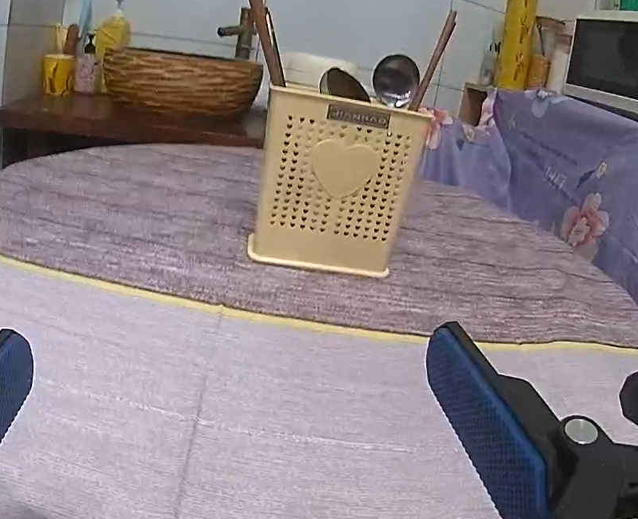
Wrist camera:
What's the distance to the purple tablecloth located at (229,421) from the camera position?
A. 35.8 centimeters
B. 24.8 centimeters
B
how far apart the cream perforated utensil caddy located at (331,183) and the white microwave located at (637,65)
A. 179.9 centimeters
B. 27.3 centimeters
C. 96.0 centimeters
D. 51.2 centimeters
C
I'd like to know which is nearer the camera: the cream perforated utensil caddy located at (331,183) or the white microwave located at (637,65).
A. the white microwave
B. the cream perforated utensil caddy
B
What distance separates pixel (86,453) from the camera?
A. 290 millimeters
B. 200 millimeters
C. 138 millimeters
B
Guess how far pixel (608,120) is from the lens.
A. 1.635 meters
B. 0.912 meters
B
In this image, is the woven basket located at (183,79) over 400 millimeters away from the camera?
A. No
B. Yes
B
